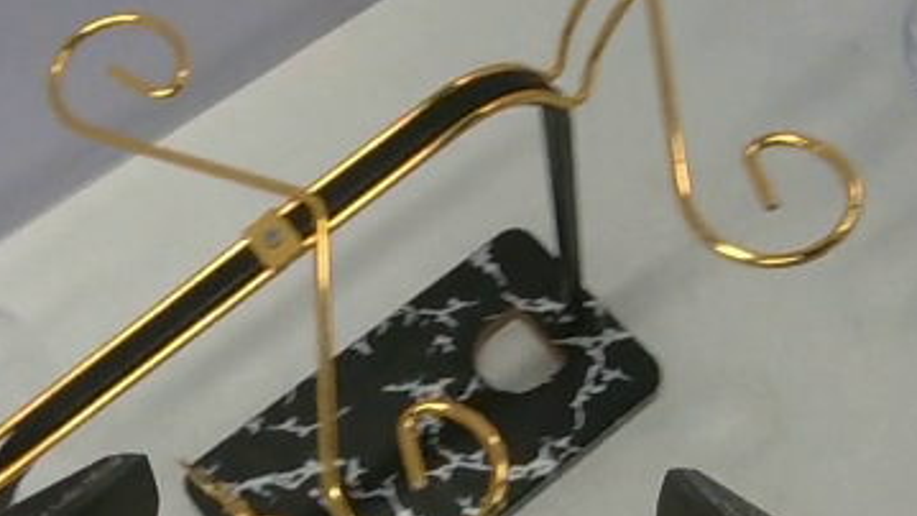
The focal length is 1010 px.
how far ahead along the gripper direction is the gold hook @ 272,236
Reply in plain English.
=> 17.5 cm.
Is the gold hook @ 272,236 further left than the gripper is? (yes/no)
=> Yes
